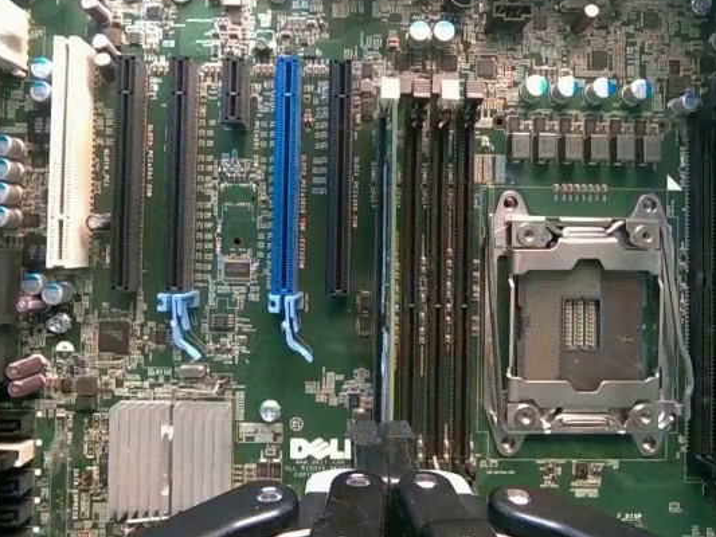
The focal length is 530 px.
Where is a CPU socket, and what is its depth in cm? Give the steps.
Pixel: (582, 326)
Edges: (582, 218), (582, 432)
Size in pixels = 432 - 218 = 214 px
True size ≈ 8.3 cm
Distance from the camera = focal length × true size / size in pixels = 530 × 8.3 / 214 = 20.6 cm
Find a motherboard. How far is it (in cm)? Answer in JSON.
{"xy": [415, 189], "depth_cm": 20.7}
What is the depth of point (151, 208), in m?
0.207
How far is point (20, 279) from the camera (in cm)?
20.2
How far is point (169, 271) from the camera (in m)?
0.197
